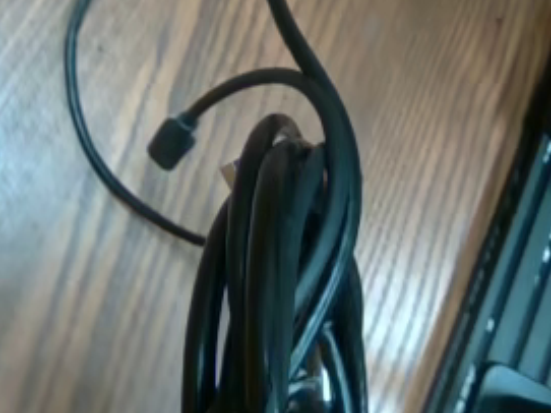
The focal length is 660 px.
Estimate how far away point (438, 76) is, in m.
0.368
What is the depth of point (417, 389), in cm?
34.4
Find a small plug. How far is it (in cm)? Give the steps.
Position in the image: (173, 139)
Edges: (154, 161), (192, 118)
Apparent size = √((192 − 154)² + (161 − 118)²) = 57 px
Actual size ≈ 2.7 cm
Depth = focal length × actual size / apparent size = 660 × 2.7 / 57 = 31.3 cm
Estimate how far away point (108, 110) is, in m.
0.304
